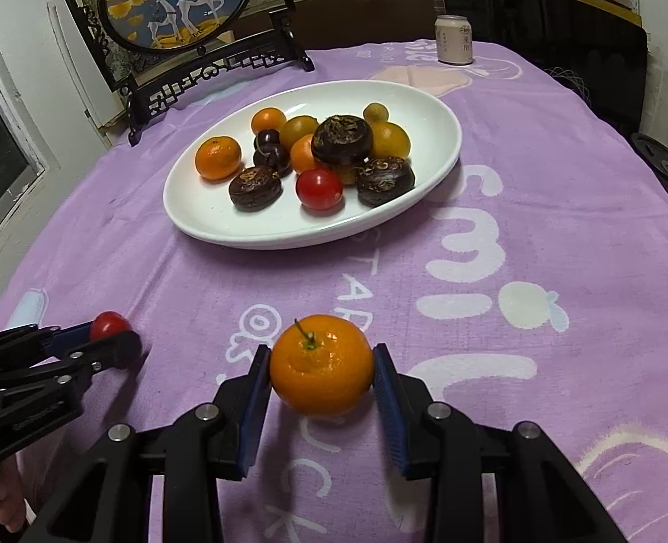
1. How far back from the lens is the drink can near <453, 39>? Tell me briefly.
Depth: 37.6 centimetres.
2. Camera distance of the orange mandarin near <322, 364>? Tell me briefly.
Maybe 10.0 centimetres.
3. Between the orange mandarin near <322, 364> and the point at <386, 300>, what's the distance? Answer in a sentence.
The distance is about 7.6 centimetres.
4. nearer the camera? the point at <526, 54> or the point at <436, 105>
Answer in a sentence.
The closer one is the point at <436, 105>.
